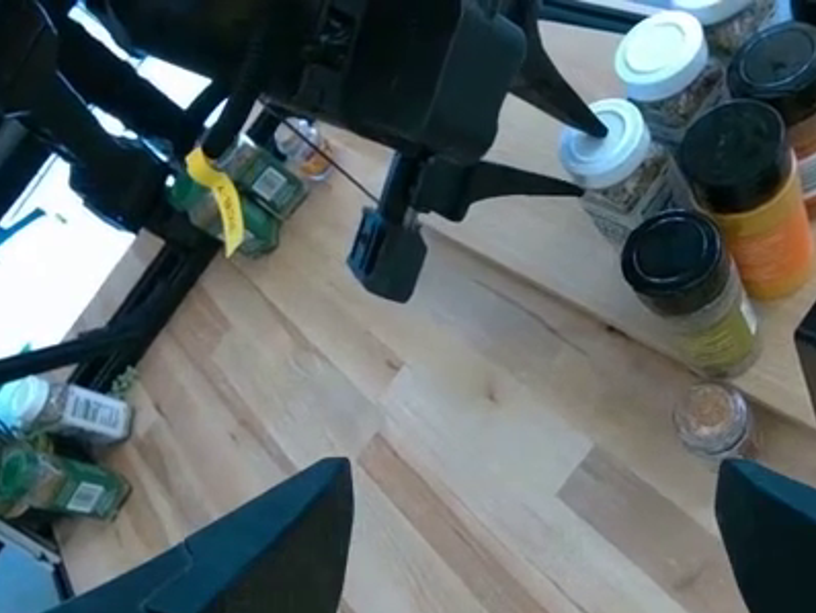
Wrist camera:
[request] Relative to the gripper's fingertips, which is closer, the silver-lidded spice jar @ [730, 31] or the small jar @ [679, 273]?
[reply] small jar
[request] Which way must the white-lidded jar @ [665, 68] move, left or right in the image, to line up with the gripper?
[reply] left
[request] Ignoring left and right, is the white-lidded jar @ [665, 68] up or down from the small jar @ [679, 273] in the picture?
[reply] up
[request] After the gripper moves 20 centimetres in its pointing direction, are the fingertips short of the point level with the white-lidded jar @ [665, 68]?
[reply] yes
